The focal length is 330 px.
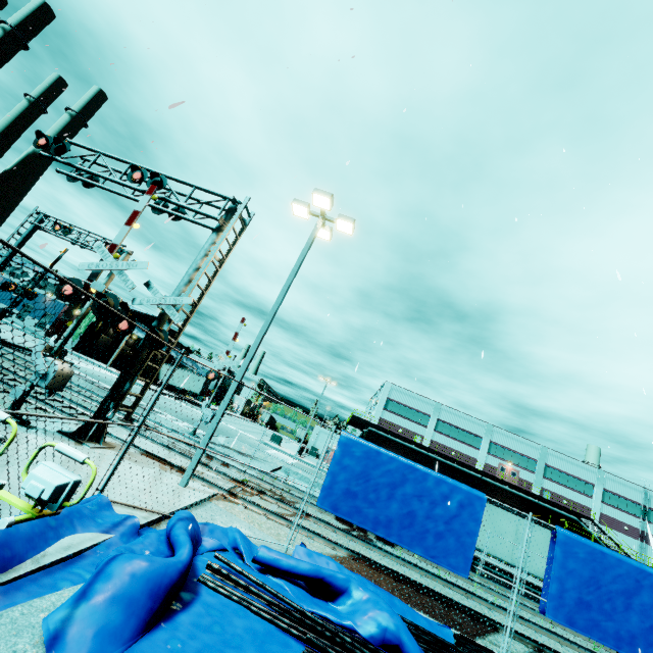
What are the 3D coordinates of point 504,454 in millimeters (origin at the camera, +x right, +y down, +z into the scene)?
(26039, 18727, 47750)

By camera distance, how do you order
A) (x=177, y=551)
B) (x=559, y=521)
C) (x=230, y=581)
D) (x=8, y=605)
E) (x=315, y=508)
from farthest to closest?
(x=559, y=521), (x=315, y=508), (x=230, y=581), (x=177, y=551), (x=8, y=605)

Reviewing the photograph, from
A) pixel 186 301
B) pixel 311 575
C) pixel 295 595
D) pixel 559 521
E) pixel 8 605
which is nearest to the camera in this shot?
pixel 8 605

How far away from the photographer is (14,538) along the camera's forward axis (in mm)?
3820

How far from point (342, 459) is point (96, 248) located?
921cm

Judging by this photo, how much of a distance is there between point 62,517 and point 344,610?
4.99 m

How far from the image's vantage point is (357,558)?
9.32m

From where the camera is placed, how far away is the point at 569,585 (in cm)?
757

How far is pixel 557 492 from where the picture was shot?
45.9 meters

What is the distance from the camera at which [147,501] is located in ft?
22.8

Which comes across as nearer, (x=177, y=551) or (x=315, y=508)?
(x=177, y=551)

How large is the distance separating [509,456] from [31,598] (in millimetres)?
55701

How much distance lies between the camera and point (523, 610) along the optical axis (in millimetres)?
12555

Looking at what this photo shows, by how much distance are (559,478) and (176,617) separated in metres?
58.0

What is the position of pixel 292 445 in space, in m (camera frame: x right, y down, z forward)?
(-6.27, 21.80, 59.88)

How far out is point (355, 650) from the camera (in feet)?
16.0

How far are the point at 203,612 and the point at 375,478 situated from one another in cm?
494

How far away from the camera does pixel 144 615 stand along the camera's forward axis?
12.1 ft

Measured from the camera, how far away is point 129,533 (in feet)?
17.7

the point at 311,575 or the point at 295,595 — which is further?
the point at 311,575

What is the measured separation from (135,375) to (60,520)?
5.16 m

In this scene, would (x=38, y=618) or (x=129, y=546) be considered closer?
(x=38, y=618)

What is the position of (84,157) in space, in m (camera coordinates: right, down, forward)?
(-9.76, -6.80, 13.16)
